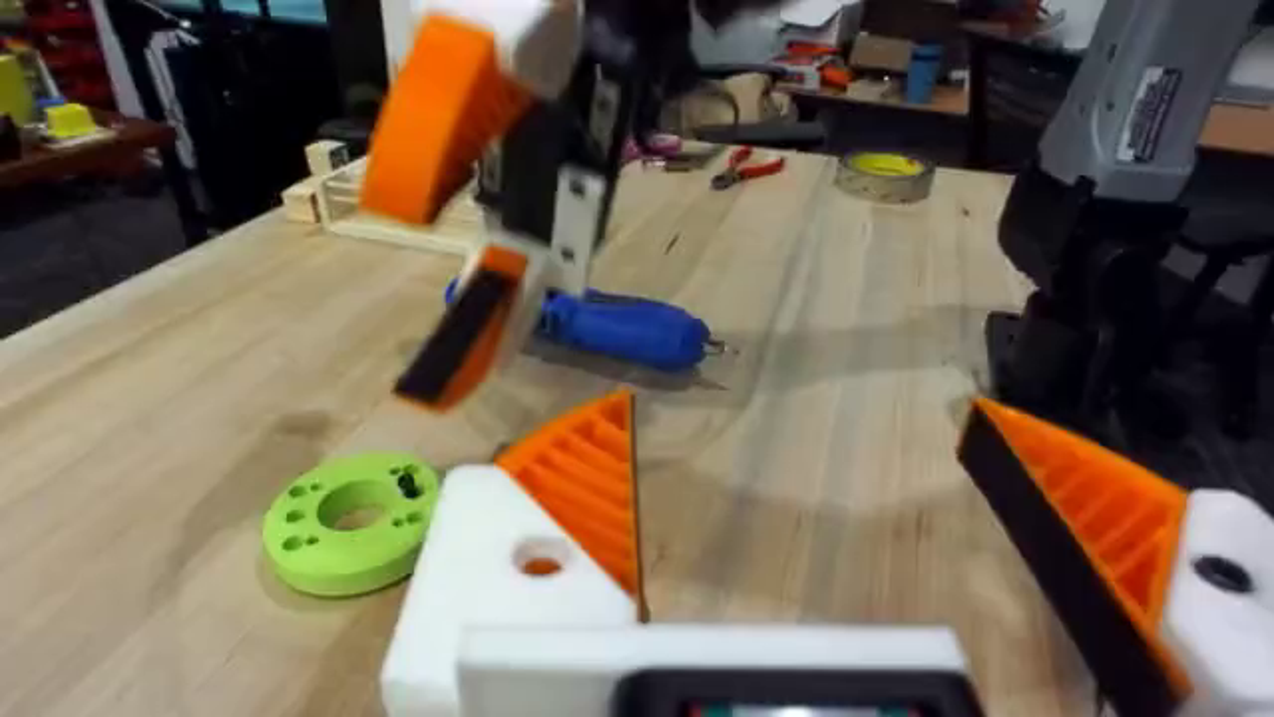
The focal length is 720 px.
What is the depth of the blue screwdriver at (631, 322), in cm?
49.5
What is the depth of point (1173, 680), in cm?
12.8
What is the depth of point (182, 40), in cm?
220.0
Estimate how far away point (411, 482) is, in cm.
39.2
